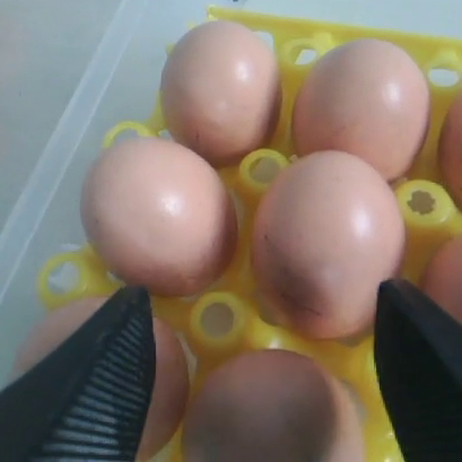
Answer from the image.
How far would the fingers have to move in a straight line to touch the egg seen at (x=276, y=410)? 0.017 m
